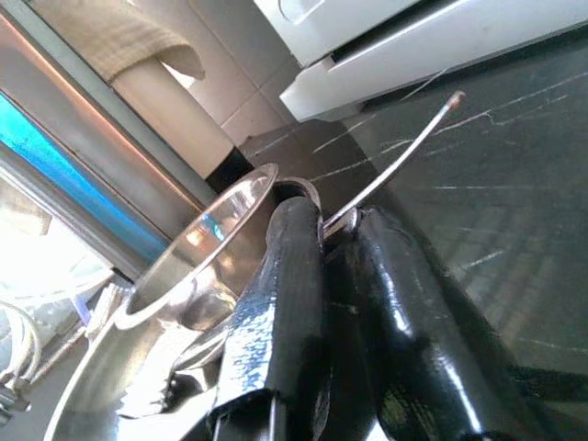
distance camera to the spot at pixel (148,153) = 11.1 in
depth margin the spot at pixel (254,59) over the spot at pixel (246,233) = 16.5 in
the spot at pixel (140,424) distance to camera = 6.5 in
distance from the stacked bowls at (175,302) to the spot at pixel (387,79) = 11.2 in
